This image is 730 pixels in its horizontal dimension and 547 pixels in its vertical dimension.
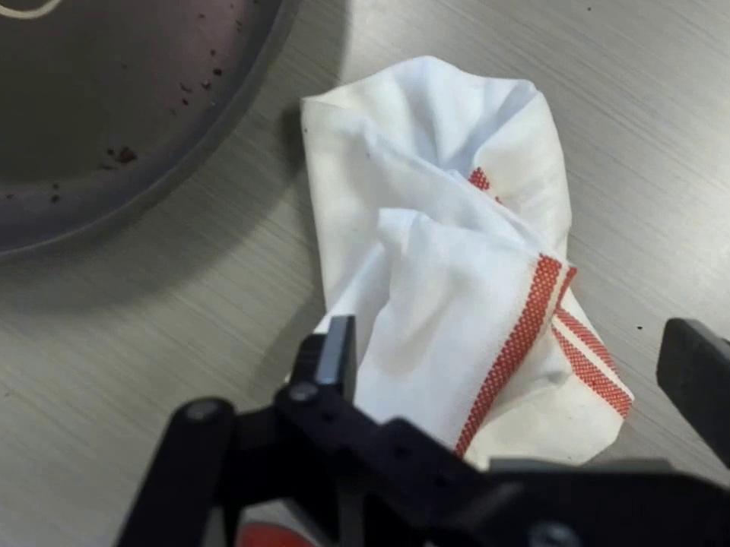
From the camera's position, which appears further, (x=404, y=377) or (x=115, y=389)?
(x=115, y=389)

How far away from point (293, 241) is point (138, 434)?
0.426 feet

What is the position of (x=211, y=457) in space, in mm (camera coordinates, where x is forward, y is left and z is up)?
(96, 26, -31)

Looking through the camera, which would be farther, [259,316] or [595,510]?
[259,316]

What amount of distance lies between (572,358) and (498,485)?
17.4cm

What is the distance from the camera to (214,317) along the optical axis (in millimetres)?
292

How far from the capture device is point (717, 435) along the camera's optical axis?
129 mm

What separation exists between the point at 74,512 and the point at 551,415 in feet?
0.825

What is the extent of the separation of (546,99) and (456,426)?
16.6cm

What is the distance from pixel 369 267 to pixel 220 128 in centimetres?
8.9

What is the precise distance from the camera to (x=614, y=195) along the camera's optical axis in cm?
26.5

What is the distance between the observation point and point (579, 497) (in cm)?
8.8

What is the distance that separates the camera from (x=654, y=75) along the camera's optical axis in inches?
10.28

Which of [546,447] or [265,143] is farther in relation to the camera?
[265,143]

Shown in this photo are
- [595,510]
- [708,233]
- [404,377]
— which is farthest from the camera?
[708,233]

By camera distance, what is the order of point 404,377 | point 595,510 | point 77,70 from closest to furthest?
point 595,510
point 404,377
point 77,70

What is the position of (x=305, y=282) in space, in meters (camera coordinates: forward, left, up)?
(0.285, 0.030, -0.004)

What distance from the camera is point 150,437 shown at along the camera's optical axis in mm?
298

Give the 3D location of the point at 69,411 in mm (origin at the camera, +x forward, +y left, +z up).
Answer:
(304, 154, -73)

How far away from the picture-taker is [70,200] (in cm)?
29.3

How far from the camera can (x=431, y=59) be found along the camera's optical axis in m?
0.269

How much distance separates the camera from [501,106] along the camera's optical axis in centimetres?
26.7

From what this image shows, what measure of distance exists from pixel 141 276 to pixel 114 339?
36 mm
